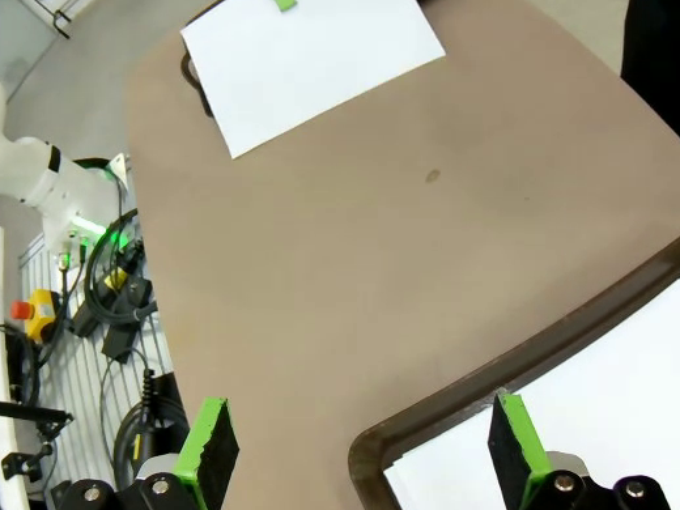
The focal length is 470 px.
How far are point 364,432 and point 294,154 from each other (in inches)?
12.88

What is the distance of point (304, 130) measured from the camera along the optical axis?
560mm

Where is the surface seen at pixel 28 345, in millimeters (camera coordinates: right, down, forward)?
(-618, 175, 779)

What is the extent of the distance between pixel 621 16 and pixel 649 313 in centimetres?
161.2

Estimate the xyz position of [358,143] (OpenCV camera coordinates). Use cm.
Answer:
(2.1, -12.5, 52.0)

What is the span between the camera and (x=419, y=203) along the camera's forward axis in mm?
464

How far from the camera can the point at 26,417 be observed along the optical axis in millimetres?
565

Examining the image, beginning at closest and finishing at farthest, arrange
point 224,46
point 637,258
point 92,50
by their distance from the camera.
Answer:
point 637,258 → point 224,46 → point 92,50

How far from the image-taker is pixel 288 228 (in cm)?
51.5

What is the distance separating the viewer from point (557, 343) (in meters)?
0.353

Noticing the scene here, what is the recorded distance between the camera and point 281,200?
533 mm

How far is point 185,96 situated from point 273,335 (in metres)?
0.434

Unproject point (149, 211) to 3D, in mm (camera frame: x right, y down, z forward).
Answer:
(-266, -62, 622)

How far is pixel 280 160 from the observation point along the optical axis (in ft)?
1.826

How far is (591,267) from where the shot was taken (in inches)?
14.76

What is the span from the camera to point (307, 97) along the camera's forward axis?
0.562 metres

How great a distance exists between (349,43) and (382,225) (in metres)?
0.244

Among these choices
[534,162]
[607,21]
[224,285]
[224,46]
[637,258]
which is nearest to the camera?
[637,258]

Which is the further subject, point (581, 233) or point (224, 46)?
point (224, 46)

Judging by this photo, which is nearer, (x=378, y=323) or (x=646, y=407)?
(x=646, y=407)

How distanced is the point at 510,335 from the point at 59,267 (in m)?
0.801

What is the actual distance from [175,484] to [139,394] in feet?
2.256

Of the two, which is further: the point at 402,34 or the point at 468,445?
the point at 402,34
